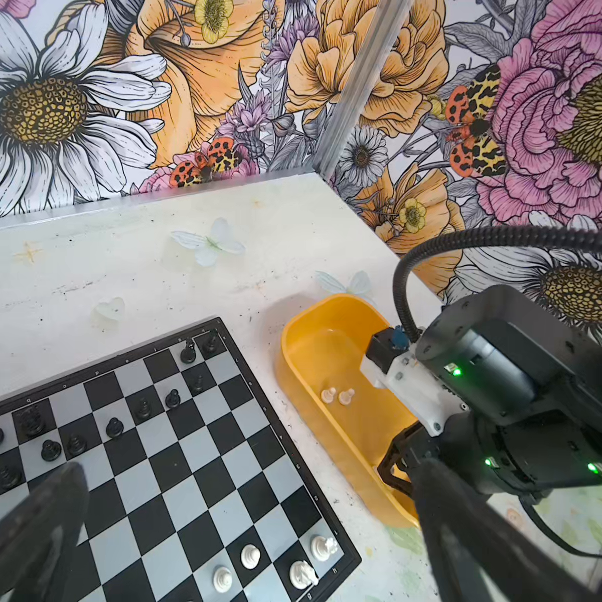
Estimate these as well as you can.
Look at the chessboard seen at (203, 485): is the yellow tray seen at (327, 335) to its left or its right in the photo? right
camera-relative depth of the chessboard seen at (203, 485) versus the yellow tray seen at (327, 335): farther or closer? closer
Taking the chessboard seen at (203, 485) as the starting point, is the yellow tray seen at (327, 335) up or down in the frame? up
